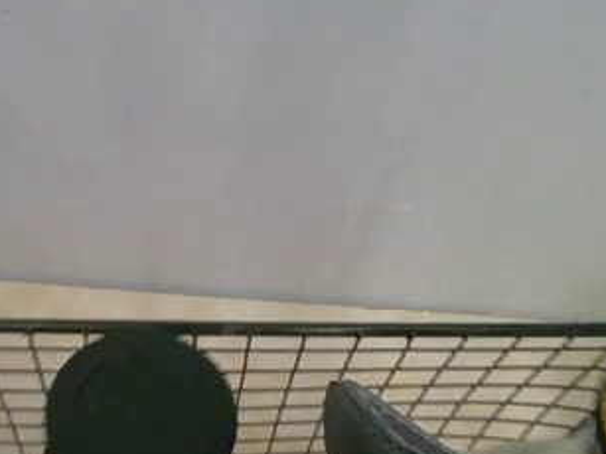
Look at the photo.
Determine whether the surface at (492, 190) is located at a distance greater than 12 inches from the camera.
yes

What is the distance between the surface at (42, 20) and the surface at (75, 172), measured point to point? Answer in a sentence.
I'd say 3.6 inches.

Could you check which is nearer to the camera, the surface at (601, 30) or the surface at (577, 245)? Tell me briefly.
Looks like the surface at (601, 30).

Along the viewing direction, how far away is the surface at (285, 38)? Answer in a sentence.
It's 13.7 inches away.

distance from camera to the surface at (75, 172)? Answer in a sentence.
Its depth is about 16.0 inches.

